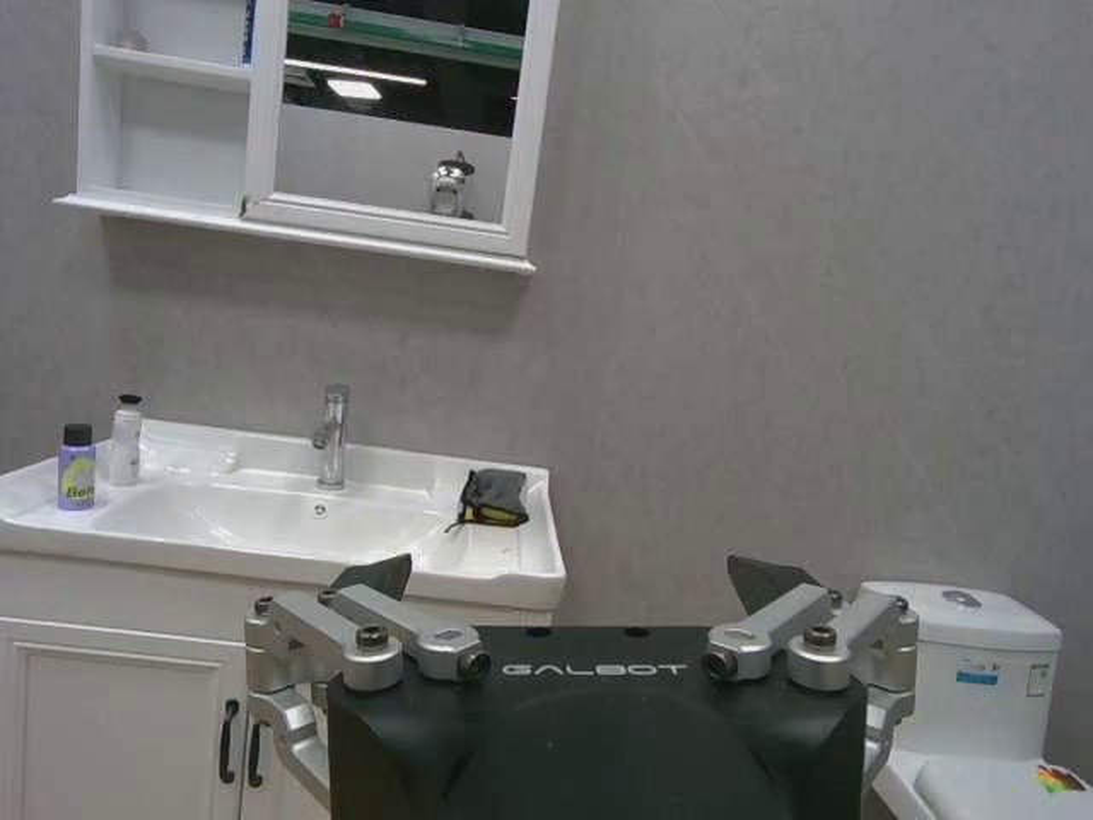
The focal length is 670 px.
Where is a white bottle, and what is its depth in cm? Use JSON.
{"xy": [127, 417], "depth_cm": 105.5}
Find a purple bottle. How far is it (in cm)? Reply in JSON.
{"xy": [77, 453], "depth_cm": 92.9}
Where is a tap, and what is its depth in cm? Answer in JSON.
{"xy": [332, 434], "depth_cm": 119.4}
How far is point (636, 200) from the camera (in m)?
1.241
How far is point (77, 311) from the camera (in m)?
1.219
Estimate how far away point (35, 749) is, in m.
0.867
